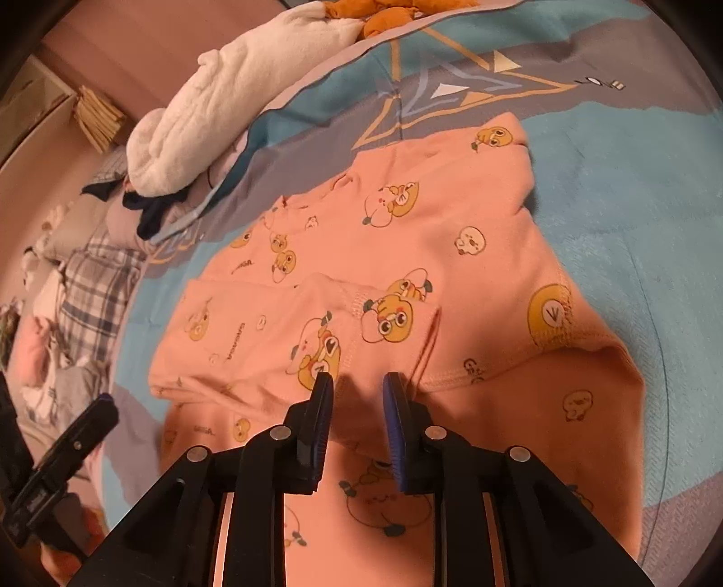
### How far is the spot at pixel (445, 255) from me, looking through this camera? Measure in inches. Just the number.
4.7

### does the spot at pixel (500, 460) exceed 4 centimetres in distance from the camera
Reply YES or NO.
YES

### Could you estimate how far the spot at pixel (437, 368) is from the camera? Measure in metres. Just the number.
0.110

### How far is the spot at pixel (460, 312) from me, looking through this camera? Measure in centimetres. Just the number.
11.0

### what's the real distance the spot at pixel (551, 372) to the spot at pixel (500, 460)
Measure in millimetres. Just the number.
42

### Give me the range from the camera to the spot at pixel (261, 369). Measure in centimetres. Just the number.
17.2

